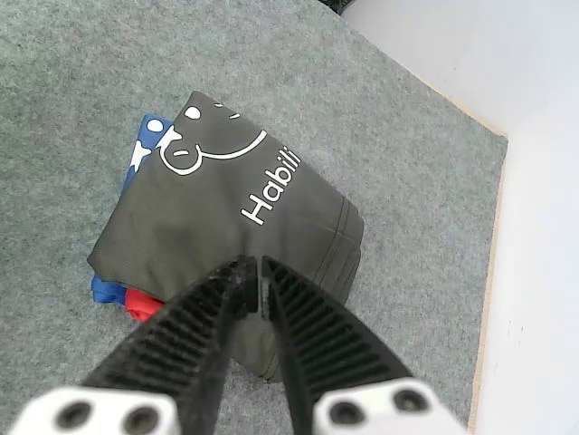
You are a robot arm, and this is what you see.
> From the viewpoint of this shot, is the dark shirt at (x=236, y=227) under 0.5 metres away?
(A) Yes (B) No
A
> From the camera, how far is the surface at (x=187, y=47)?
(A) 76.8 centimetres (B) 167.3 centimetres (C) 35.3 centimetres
C
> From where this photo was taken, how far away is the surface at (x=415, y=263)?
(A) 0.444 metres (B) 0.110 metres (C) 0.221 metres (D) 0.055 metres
A
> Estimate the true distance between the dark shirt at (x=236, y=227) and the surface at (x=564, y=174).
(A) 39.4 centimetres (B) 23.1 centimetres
A
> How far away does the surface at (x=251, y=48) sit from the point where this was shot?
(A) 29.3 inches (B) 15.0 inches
B
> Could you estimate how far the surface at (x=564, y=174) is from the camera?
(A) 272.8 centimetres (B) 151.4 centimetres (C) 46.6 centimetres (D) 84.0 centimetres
C
